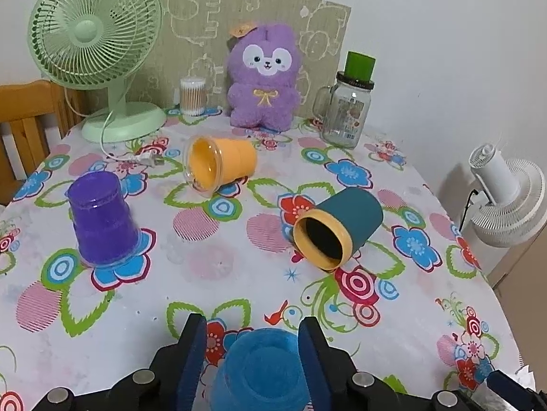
[request] Can you estimate how long the orange cup at (221, 164) is?
A. 98 mm
B. 50 mm
[reply] A
